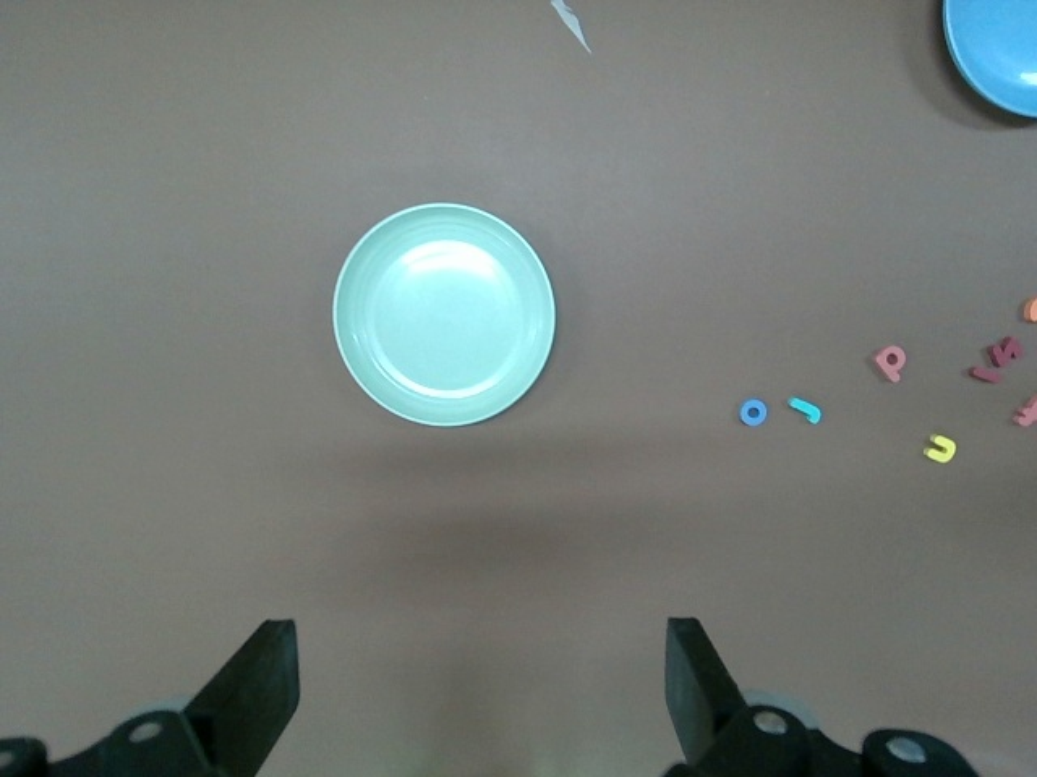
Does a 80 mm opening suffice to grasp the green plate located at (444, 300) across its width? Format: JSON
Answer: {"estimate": false}
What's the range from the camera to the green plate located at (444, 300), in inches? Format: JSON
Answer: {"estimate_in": 22.7}
